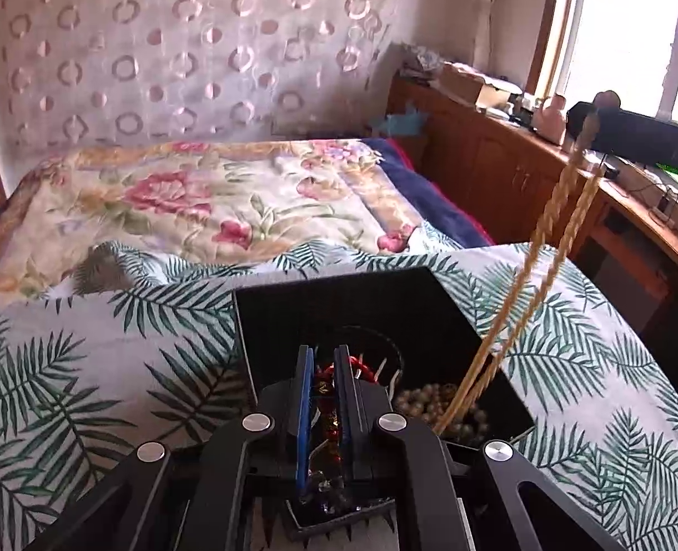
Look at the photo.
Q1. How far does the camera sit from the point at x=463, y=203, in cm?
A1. 163.0 cm

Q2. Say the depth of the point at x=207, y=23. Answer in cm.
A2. 130.7 cm

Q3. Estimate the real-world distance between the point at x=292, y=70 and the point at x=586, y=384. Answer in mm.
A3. 1964 mm

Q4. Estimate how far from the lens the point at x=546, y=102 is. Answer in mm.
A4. 1269 mm

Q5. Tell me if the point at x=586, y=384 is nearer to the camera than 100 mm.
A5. No

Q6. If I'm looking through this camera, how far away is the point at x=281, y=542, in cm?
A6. 13.1 cm

